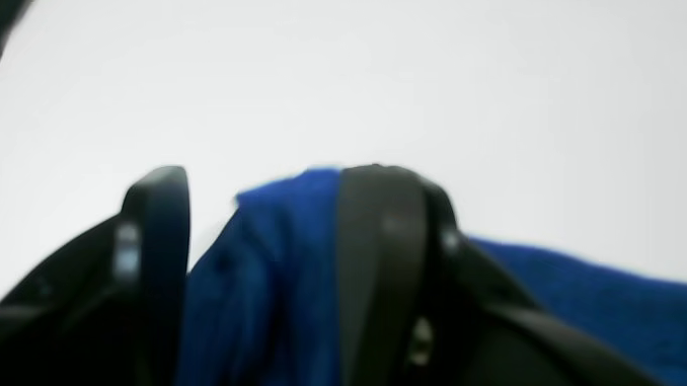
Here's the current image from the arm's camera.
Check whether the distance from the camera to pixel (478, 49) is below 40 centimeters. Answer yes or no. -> Yes
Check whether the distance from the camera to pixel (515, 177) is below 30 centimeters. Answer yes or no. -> Yes
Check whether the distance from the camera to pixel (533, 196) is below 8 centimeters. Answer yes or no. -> No
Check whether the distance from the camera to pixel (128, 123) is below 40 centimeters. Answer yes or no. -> Yes
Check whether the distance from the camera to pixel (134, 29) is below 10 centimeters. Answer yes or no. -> No
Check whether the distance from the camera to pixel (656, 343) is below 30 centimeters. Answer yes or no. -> Yes
